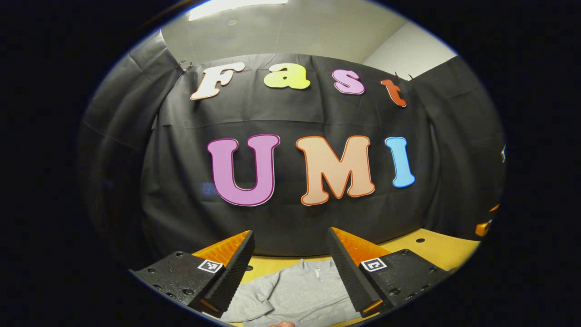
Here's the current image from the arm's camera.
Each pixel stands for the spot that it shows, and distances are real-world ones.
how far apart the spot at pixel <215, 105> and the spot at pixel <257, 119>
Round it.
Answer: 24 cm
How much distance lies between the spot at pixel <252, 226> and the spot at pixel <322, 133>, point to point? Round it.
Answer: 54 cm
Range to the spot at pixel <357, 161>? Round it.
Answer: 58 cm
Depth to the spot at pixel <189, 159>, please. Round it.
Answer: 53 cm
